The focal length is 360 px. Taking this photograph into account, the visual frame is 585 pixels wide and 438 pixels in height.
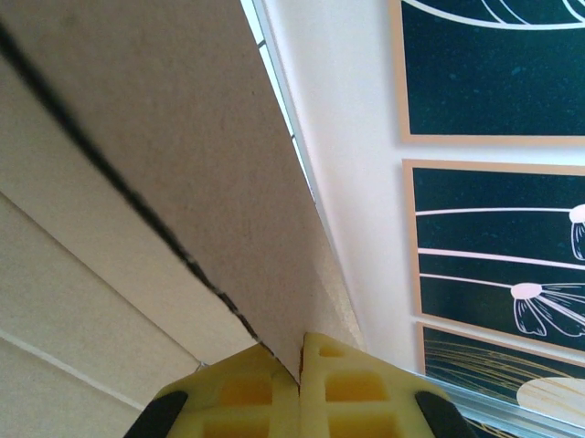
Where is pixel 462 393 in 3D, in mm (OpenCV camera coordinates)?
(353, 355, 735)

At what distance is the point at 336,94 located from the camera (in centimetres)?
37.6

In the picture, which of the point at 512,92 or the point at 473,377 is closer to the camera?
the point at 512,92

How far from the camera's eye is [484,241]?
43.6cm

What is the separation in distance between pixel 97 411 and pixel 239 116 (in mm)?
239

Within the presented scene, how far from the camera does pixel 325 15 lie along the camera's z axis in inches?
12.75

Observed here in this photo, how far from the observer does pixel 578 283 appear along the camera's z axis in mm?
421

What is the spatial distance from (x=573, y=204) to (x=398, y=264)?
0.758ft

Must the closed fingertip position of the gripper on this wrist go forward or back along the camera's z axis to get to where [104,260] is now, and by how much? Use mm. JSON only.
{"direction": "forward", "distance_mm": 120}

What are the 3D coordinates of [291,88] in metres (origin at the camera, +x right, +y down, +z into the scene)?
(0.000, -0.138, 0.377)

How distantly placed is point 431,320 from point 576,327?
0.196 m

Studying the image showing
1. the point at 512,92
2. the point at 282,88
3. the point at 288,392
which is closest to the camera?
the point at 288,392

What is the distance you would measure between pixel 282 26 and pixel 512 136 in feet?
0.782

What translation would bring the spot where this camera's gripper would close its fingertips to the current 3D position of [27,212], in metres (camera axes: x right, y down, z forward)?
(-0.133, -0.039, 0.085)

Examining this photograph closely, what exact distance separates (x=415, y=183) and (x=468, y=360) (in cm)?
41.8

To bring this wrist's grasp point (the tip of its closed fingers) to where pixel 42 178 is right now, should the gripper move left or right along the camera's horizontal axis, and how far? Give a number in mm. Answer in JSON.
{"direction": "left", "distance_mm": 125}

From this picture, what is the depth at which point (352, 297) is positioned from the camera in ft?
2.150

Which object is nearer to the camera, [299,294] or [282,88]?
[299,294]

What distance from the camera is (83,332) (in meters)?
0.212

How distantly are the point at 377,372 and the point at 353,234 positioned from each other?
46.2 cm

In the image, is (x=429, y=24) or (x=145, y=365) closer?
(x=145, y=365)

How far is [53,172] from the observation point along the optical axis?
7.11 inches

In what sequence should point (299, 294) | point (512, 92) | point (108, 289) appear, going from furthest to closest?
point (512, 92) > point (108, 289) > point (299, 294)

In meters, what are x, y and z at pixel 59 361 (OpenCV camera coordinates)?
(-0.130, 0.079, 0.201)

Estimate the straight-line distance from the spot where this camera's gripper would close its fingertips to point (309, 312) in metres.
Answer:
0.011

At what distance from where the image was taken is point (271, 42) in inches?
13.20

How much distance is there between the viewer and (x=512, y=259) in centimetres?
43.8
